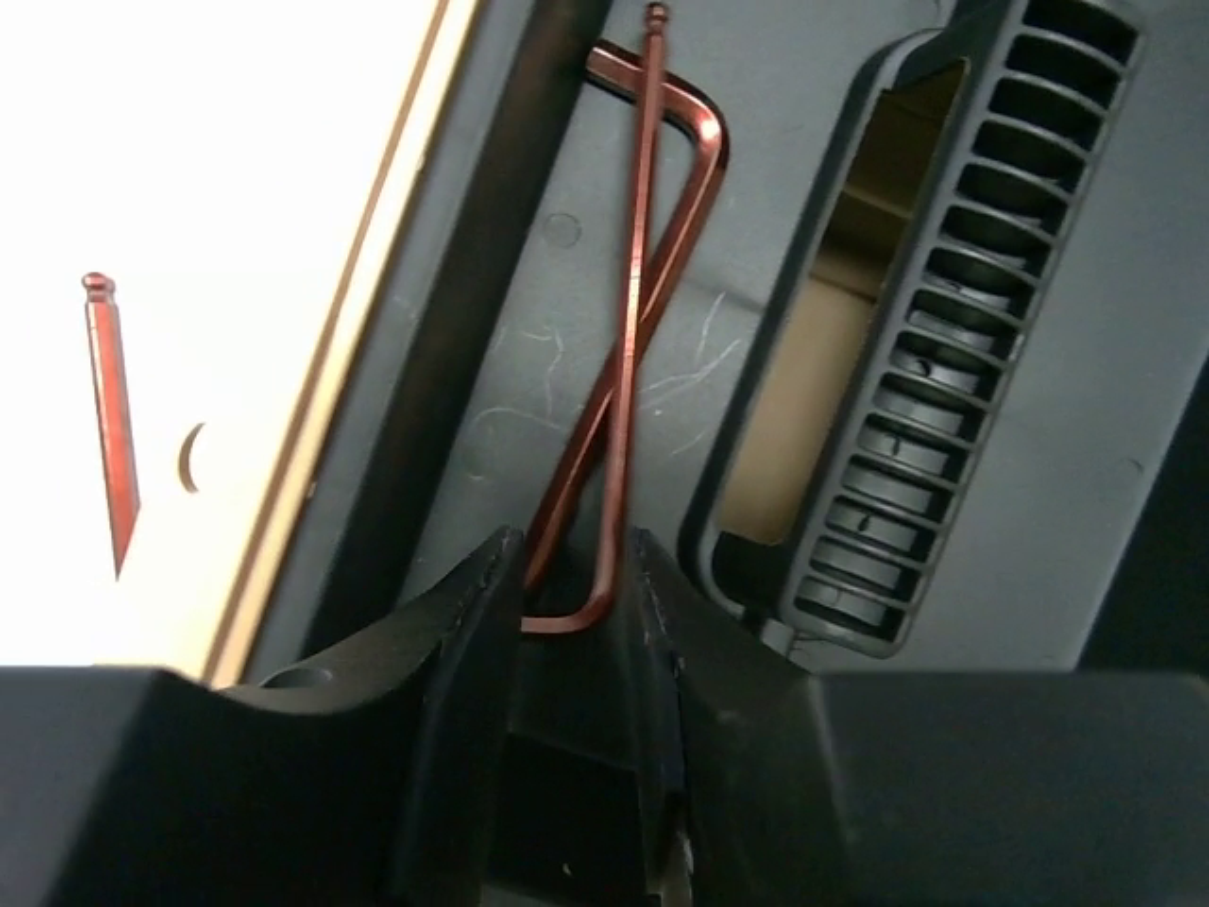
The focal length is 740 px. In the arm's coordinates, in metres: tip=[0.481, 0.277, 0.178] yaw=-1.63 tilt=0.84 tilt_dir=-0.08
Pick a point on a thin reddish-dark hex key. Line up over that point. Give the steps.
Thin reddish-dark hex key: at (614, 509)
Where the gripper would land: (576, 526)
Offset right in the picture ≈ 0.010 m
Offset up in the picture ≈ 0.005 m
Picture right, in the arm's axes = (cos(yaw), sin(yaw)) = (cos(-1.63), sin(-1.63)) = (-0.059, -0.998)
Picture up, in the arm's axes = (-sin(yaw), cos(yaw)) = (0.998, -0.059)
Move = offset right * picture right + offset up * picture up = 0.010 * (-0.059, -0.998) + 0.005 * (0.998, -0.059) = (0.004, -0.010) m
Goal = tip + move = (0.481, 0.277) + (0.004, -0.010) = (0.485, 0.267) m
Length of the move = sqrt(0.004^2 + (-0.010)^2) = 0.011 m
Lined up already (within 0.02 m)? 0.011 < 0.02, so yes
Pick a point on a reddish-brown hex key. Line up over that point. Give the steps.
Reddish-brown hex key: at (690, 112)
Where the gripper would land: (576, 526)
Offset right in the picture ≈ 0.026 m
Offset up in the picture ≈ 0.097 m
Picture right, in the arm's axes = (cos(yaw), sin(yaw)) = (cos(-1.63), sin(-1.63)) = (-0.059, -0.998)
Picture up, in the arm's axes = (-sin(yaw), cos(yaw)) = (0.998, -0.059)
Move = offset right * picture right + offset up * picture up = 0.026 * (-0.059, -0.998) + 0.097 * (0.998, -0.059) = (0.095, -0.032) m
Goal = tip + move = (0.481, 0.277) + (0.095, -0.032) = (0.576, 0.245) m
Length of the move = sqrt(0.095^2 + (-0.032)^2) = 0.100 m
Lined up already (within 0.02 m)? 0.100 >= 0.02, so no
